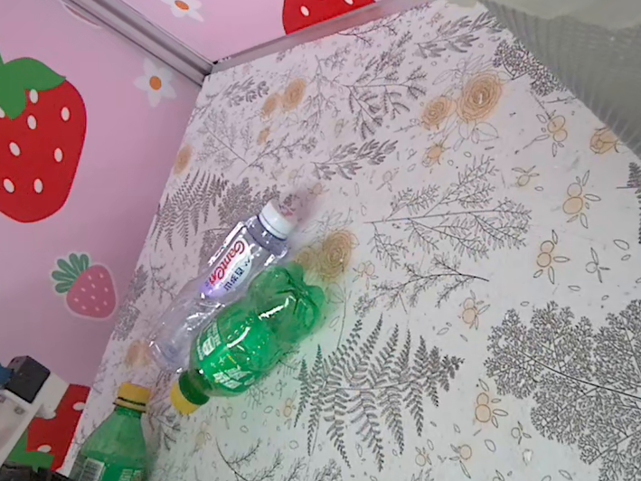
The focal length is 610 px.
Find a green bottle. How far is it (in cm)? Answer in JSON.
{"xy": [271, 319], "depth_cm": 47.3}
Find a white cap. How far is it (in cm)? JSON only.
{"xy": [278, 221], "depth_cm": 53.9}
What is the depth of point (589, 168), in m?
0.386
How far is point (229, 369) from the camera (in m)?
0.487
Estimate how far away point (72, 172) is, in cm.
78.8
